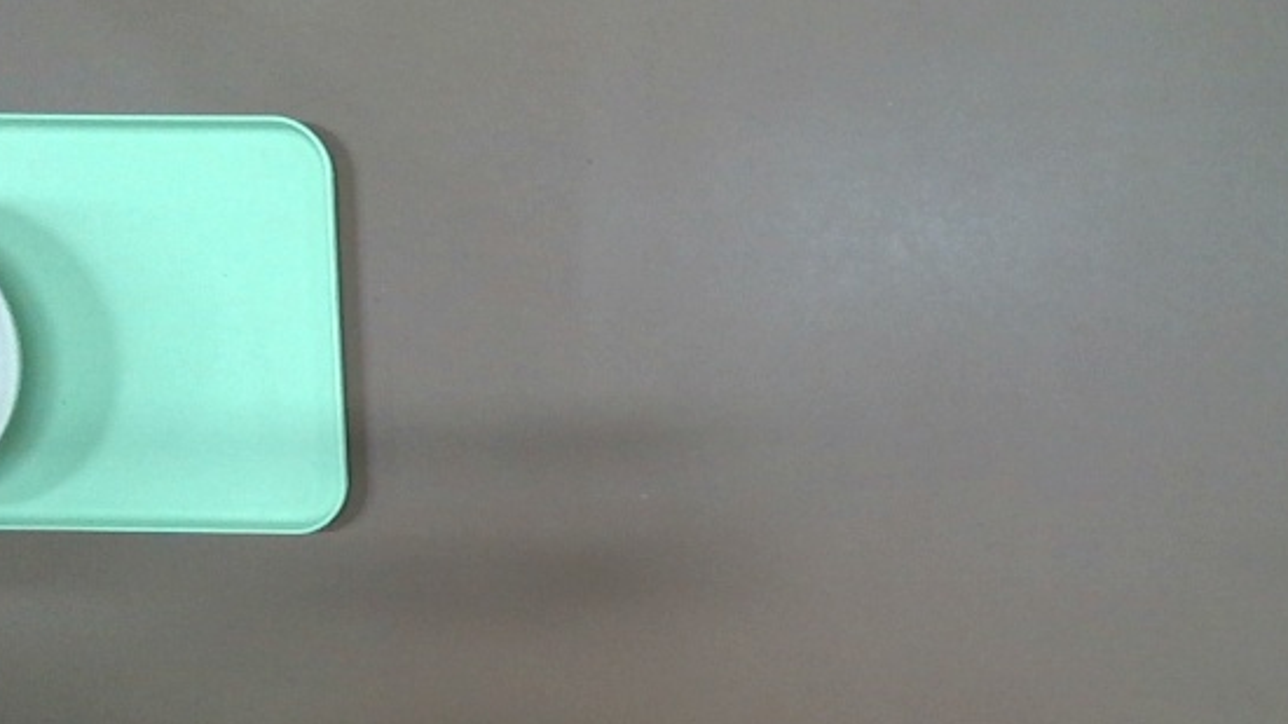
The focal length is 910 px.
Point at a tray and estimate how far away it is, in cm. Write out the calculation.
Location: (160, 254)
Edges: (155, 118), (155, 530)
Size in pixels = 530 - 118 = 412 px
Actual size ~ 26.7 cm
Depth = focal length * actual size / size in pixels = 910 * 26.7 / 412 = 59.0 cm
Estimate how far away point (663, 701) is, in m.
0.618
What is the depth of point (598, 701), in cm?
61.9
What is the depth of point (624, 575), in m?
0.606
